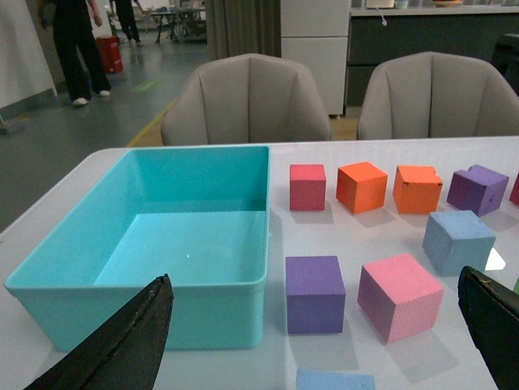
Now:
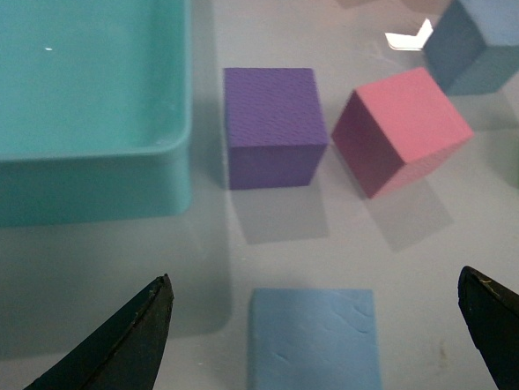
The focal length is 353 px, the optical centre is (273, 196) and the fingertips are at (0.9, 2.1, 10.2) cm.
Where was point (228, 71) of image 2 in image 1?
[288, 258]
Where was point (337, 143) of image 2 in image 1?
[361, 305]
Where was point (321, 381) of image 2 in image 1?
out of view
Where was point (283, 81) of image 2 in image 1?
[319, 262]
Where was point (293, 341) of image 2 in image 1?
out of view
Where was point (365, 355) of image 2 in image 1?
out of view
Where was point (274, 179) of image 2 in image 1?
[317, 325]
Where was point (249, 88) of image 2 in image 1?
[299, 266]
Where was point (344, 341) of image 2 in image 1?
out of view
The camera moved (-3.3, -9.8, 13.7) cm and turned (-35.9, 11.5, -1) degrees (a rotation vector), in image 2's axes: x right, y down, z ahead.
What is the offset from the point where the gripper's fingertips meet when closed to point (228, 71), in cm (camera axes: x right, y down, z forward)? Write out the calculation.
In image 1: (288, 258)
Lens distortion: small
With the camera's turn undone = (288, 258) rotated by (35.9, -11.5, 1) degrees = (213, 22)
Parallax in y = 22 - 71 = -49 px
Pixels from centre = 22 - 196 = -174 px
Depth = (focal length × move down - pixels from centre × move ahead) / parallax = (353 × (-9.8) - (-174) × 13.7) / (-49) = (-3459.4 - (-2383.8)) / (-49) = -1075.6 / (-49) = 22.0 cm
Right of the camera = (x - centre x) × depth / focal length = (228 - 273) × 22.0 / 353 = -2.8 cm
Down from the camera = (y - centre y) × depth / focal length = (71 - 196) × 22.0 / 353 = -7.8 cm
From the fingertips = (right, down, depth) - fingertips = (-2.8, -7.8, 22.0) - (0.9, 2.1, 10.2) = (-3.7, -9.9, 11.8) cm
Would closing now pinch that exact spot? no
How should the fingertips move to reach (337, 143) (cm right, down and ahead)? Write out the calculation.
In image 1: (361, 305)
Lens distortion: small
With the camera's turn undone = (361, 305) rotated by (35.9, -11.5, 1) degrees = (287, 76)
Parallax in y = 76 - 143 = -67 px
Pixels from centre = 76 - 196 = -120 px
Depth = (focal length × move down - pixels from centre × move ahead) / parallax = (353 × (-9.8) - (-120) × 13.7) / (-67) = (-3459.4 - (-1644)) / (-67) = -1815.4 / (-67) = 27.1 cm
Right of the camera = (x - centre x) × depth / focal length = (337 - 273) × 27.1 / 353 = 4.9 cm
Down from the camera = (y - centre y) × depth / focal length = (143 - 196) × 27.1 / 353 = -4.1 cm
From the fingertips = (right, down, depth) - fingertips = (4.9, -4.1, 27.1) - (0.9, 2.1, 10.2) = (4.0, -6.2, 16.9) cm
Would closing now pinch that exact spot? no
